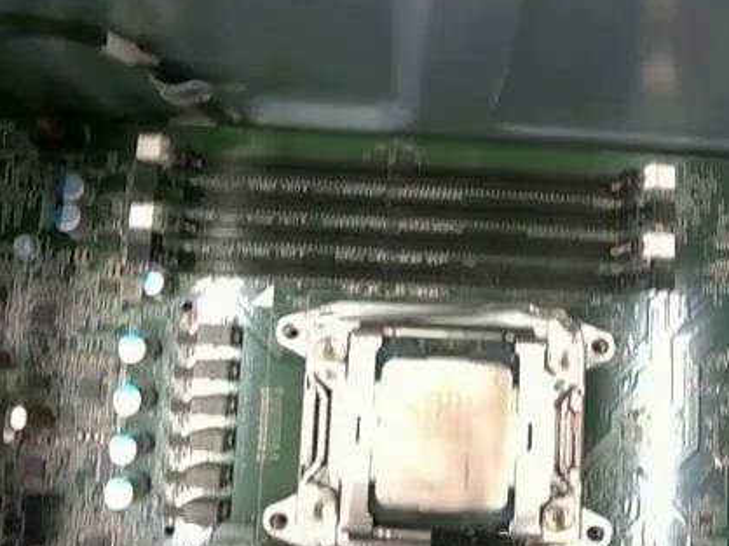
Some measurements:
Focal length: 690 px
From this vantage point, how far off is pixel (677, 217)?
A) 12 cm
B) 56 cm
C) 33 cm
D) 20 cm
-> D) 20 cm
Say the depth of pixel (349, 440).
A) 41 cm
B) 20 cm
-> B) 20 cm
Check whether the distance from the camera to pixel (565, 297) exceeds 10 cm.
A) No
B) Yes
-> B) Yes
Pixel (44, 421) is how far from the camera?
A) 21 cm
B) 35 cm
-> A) 21 cm
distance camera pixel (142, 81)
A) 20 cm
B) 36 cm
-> A) 20 cm
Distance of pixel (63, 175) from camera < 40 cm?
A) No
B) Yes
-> B) Yes
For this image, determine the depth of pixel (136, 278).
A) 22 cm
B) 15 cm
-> A) 22 cm
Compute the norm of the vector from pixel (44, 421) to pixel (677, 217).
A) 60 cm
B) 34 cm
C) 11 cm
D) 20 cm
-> D) 20 cm
